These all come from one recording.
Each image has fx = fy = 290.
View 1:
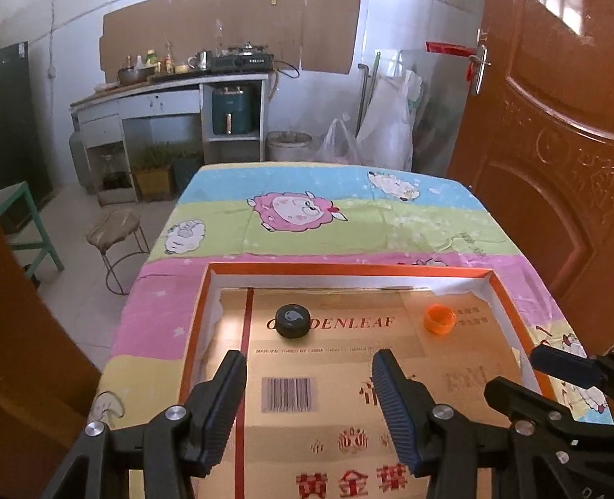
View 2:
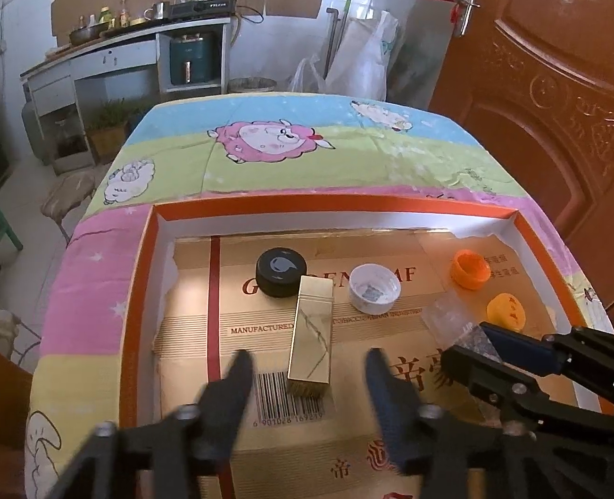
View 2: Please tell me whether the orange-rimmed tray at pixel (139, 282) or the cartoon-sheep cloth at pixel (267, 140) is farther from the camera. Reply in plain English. It's the cartoon-sheep cloth.
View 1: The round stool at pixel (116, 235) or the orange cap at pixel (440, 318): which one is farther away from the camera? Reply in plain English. The round stool, by depth.
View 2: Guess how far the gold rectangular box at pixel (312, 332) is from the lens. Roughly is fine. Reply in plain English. About 127 millimetres.
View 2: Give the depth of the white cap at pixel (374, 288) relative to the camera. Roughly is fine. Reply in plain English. Its depth is about 160 millimetres.
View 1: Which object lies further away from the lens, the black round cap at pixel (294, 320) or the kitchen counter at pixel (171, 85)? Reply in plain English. the kitchen counter
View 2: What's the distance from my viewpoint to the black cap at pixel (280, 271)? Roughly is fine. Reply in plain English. Depth: 160 millimetres.
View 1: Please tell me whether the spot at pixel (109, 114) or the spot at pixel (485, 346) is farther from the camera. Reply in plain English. The farther one is the spot at pixel (109, 114).
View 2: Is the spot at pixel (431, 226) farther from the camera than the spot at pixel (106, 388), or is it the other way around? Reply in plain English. Farther: the spot at pixel (431, 226)
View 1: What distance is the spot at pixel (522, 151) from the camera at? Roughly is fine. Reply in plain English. Roughly 598 millimetres.
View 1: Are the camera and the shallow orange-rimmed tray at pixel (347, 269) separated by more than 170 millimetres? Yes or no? yes
